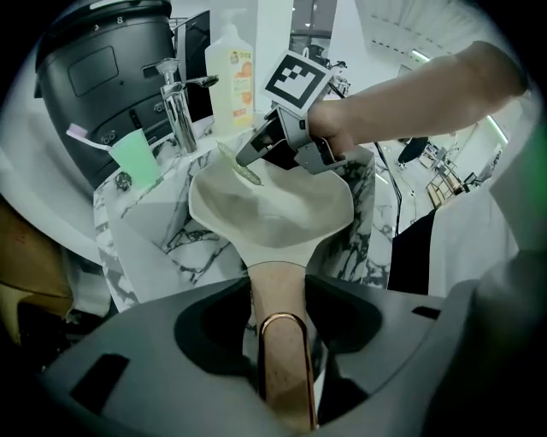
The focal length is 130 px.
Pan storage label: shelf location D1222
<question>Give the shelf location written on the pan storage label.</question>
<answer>D1222</answer>
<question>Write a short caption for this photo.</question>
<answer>Holding a pan over a marble sink</answer>
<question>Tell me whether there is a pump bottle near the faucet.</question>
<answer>Yes, a pump bottle stands beside the faucet.</answer>
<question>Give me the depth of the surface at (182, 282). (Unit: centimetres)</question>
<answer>21.7</answer>
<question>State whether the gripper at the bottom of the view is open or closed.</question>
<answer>It is closed around the wooden handle.</answer>
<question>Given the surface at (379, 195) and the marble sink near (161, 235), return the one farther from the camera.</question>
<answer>marble sink near (161, 235)</answer>
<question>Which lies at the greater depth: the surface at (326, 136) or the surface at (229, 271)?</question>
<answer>surface at (229, 271)</answer>
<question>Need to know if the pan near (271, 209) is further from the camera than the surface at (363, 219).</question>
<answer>yes</answer>
